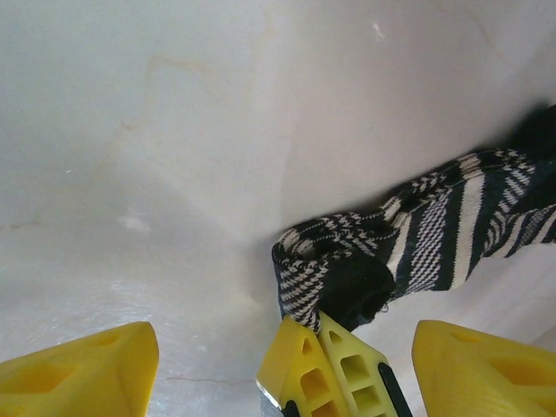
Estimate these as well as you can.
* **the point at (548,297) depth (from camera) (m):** 0.426
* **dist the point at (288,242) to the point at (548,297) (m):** 0.452
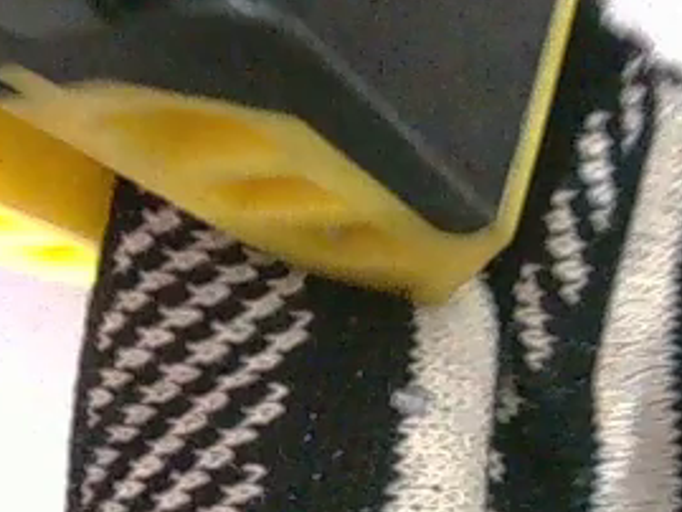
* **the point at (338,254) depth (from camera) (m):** 0.087
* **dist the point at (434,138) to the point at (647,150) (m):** 0.062
